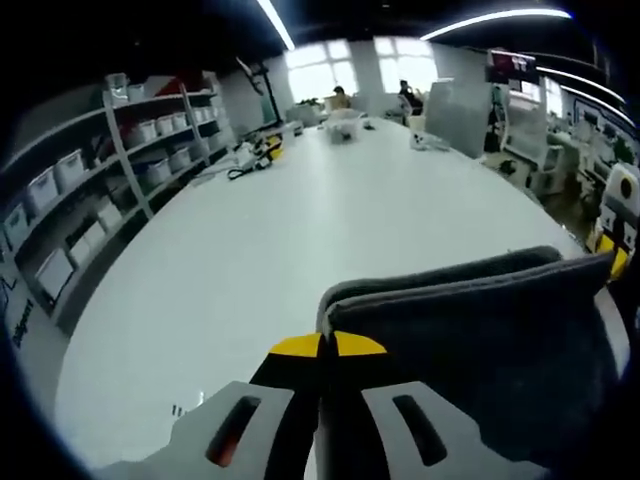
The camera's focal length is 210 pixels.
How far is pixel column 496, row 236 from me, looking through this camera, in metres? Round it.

0.24 metres

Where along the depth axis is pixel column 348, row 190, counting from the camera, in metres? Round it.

0.44 metres

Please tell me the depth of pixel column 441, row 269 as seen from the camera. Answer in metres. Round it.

0.21 metres

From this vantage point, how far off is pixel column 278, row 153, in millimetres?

771 millimetres

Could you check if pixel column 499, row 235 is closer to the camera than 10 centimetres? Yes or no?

No

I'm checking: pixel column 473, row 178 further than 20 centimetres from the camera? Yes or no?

Yes

